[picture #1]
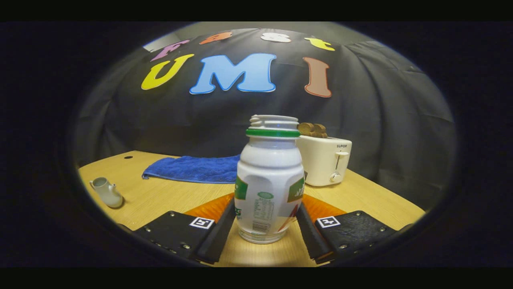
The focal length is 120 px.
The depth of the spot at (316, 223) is 6.8 cm.
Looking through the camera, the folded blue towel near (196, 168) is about 28.9 cm away.
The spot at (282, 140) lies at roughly 8.5 cm from the camera.
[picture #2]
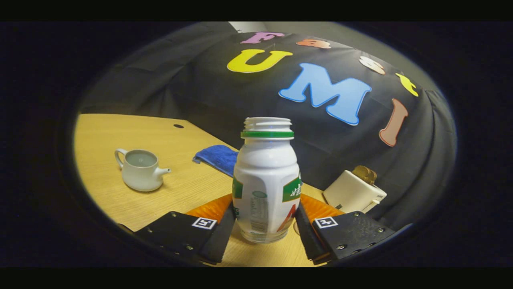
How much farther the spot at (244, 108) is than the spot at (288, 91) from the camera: 6.8 cm.
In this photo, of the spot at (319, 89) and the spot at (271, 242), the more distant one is the spot at (319, 89).
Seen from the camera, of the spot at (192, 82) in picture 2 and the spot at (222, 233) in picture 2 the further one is the spot at (192, 82) in picture 2.
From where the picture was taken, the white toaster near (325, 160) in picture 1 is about 26.1 cm away.
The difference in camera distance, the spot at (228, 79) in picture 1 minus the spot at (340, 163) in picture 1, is 10.6 cm.
